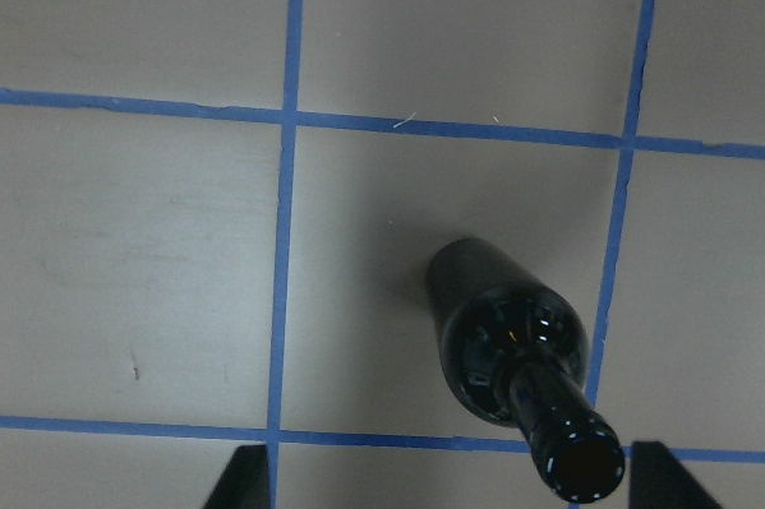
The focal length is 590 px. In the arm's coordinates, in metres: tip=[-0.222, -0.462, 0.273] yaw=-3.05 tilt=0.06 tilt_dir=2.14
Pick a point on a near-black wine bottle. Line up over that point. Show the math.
Near-black wine bottle: pixel (511, 337)
Going straight down, the gripper lands at: (405, 262)
Error right in the picture ≈ 0.041 m
Error up in the picture ≈ -0.003 m
Picture right, in the arm's axes = (cos(yaw), sin(yaw)) = (cos(-3.05), sin(-3.05)) = (-0.996, -0.091)
Picture up, in the arm's axes = (-sin(yaw), cos(yaw)) = (0.091, -0.996)
Move = error right × picture right + error up × picture up = 0.041 × (-0.996, -0.091) + (-0.003) × (0.091, -0.996) = (-0.041, -0.001) m
Goal = tip + move = (-0.222, -0.462) + (-0.041, -0.001) = (-0.263, -0.463) m
Length of the move = √((-0.041)² + (-0.001)²) = 0.041 m
Lined up before the move (within 0.02 m)? 0.041 ≥ 0.02, so no
